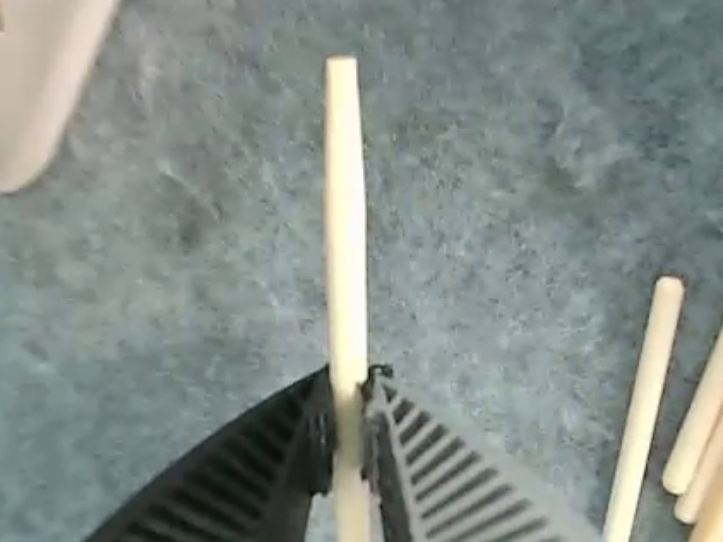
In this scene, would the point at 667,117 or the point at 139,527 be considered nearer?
the point at 139,527

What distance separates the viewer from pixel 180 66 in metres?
0.167

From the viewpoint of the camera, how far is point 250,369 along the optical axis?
17.7 centimetres

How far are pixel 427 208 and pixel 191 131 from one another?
0.054m

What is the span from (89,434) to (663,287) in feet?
0.445

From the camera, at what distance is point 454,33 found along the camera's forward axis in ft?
0.507

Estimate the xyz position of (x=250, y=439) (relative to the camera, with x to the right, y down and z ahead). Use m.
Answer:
(-0.016, 0.024, 0.110)

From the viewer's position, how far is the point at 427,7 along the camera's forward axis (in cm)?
15.5

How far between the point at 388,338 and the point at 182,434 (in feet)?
0.182

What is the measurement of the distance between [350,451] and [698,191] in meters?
0.085

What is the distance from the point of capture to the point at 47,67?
0.539 feet

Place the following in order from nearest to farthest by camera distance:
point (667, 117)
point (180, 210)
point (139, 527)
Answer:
point (139, 527) < point (667, 117) < point (180, 210)

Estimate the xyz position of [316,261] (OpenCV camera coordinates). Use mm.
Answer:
(-10, -2, 169)

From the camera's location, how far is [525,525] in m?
0.091

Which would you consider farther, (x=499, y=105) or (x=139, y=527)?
(x=499, y=105)

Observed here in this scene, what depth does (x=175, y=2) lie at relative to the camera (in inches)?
6.46

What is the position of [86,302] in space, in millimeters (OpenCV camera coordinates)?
(-64, 7, 182)

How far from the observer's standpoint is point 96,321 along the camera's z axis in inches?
7.18

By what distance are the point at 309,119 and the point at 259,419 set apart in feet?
0.239

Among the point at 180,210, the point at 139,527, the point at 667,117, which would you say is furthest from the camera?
the point at 180,210

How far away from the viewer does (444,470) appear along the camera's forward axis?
0.102 meters

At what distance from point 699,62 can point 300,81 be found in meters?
0.079

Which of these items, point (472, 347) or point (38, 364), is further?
point (38, 364)
